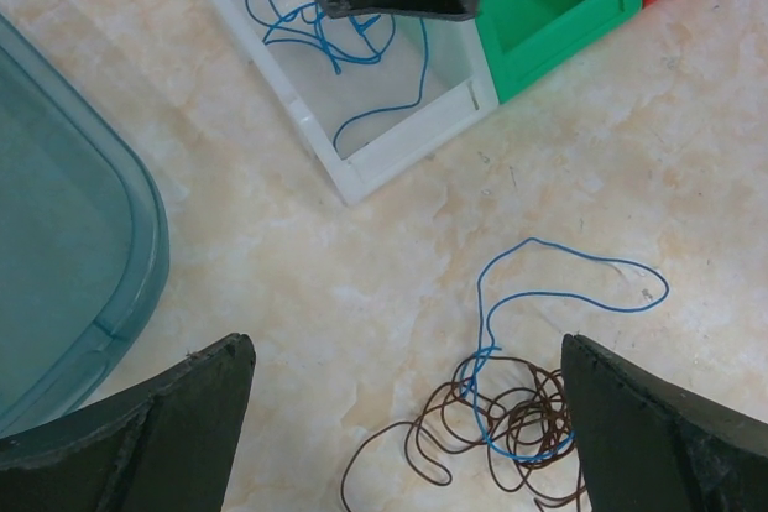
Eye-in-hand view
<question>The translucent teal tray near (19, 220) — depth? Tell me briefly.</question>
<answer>37.5 cm, roughly.</answer>
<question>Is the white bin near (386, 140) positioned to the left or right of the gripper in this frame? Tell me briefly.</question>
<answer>The answer is left.</answer>
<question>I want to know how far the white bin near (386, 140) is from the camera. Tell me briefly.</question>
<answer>Depth: 33.4 cm.</answer>
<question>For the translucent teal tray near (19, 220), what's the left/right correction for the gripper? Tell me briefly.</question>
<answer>Approximately 27.4 cm to the left.</answer>
